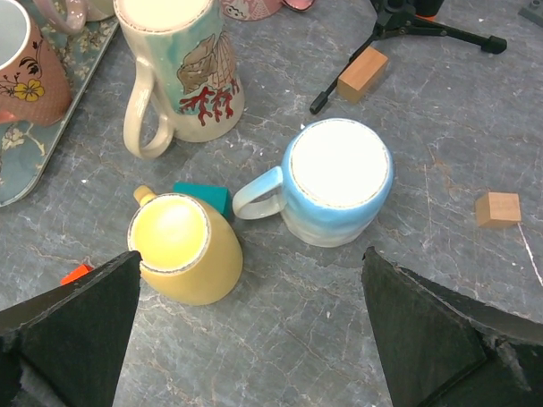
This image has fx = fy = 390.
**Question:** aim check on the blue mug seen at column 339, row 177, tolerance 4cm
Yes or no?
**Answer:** No.

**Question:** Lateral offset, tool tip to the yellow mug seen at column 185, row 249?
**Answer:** 4.4cm left.

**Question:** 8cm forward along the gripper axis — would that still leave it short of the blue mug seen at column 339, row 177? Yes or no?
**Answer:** Yes.

